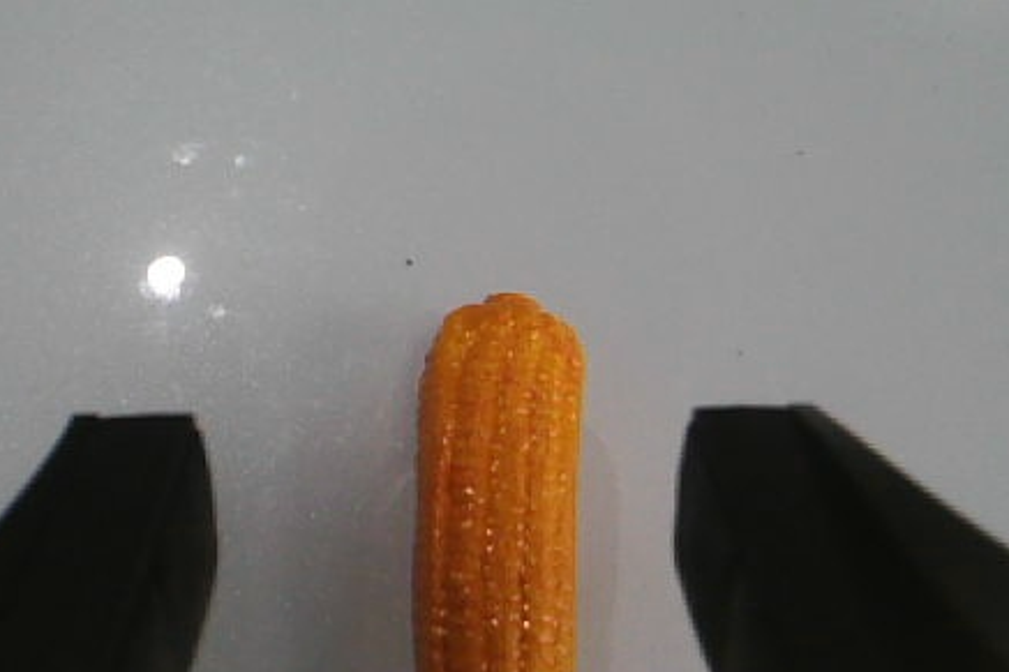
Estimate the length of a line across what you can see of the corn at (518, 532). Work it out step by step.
Actual size: about 4.1 cm
Edges: (416, 529), (578, 534)
Size in the image = sqrt((578 - 416)^2 + (534 - 529)^2) = 162 px
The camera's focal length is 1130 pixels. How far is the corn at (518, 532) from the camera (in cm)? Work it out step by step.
Distance from the camera = focal length * actual size / size in the image = 1130 * 4.1 / 162 = 28.6 cm
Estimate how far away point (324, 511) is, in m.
0.328
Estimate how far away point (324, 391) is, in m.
0.348
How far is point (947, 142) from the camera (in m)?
0.402
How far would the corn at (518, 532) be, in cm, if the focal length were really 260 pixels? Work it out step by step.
Distance from the camera = focal length * actual size / size in the image = 260 * 4.1 / 162 = 6.6 cm
